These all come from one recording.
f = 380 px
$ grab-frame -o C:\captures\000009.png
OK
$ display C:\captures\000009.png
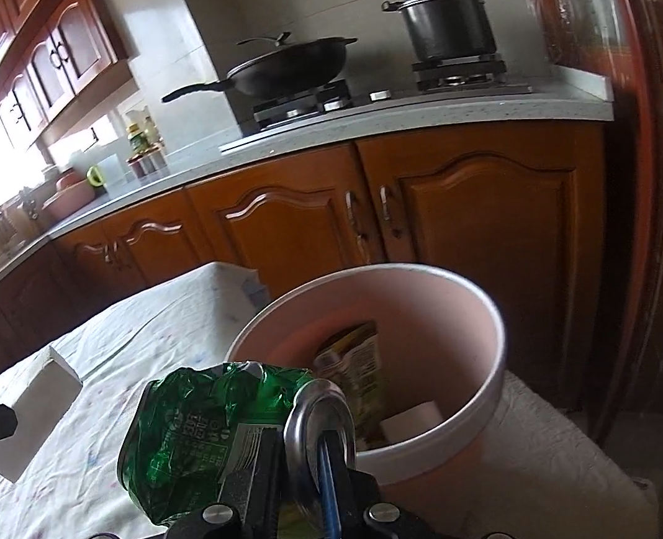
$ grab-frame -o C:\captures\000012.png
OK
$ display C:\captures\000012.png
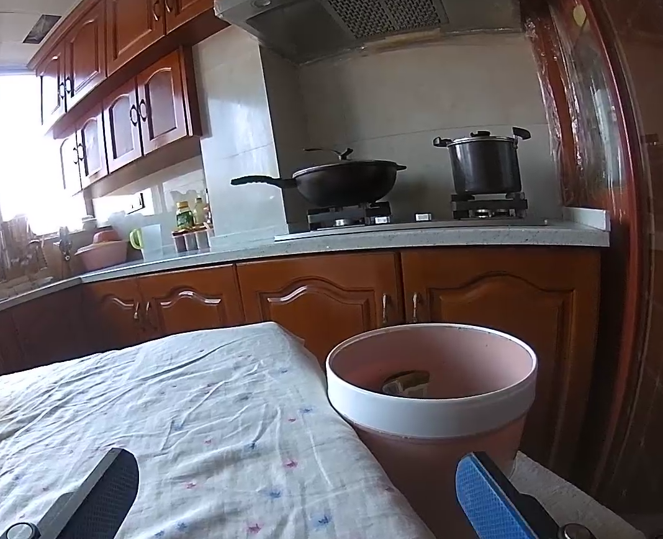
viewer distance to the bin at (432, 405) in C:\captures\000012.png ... 0.244 metres
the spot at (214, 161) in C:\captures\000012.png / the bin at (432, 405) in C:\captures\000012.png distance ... 1.271 metres
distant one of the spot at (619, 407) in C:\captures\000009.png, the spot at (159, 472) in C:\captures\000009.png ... the spot at (619, 407) in C:\captures\000009.png
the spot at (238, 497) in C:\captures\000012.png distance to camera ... 0.197 metres
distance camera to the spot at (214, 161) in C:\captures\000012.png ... 1.316 metres
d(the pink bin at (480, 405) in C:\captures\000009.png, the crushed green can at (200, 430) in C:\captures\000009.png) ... 0.142 metres
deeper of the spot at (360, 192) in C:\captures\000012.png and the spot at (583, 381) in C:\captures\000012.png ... the spot at (360, 192) in C:\captures\000012.png
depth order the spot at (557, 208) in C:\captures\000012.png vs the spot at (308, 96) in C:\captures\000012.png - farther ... the spot at (308, 96) in C:\captures\000012.png
